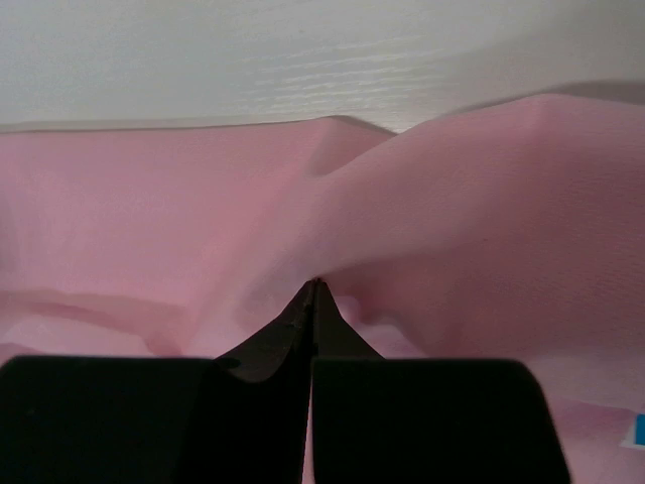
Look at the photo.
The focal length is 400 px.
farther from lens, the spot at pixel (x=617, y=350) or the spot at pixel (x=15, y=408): the spot at pixel (x=617, y=350)
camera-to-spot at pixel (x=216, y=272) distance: 18 cm
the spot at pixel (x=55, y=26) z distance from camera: 18 cm
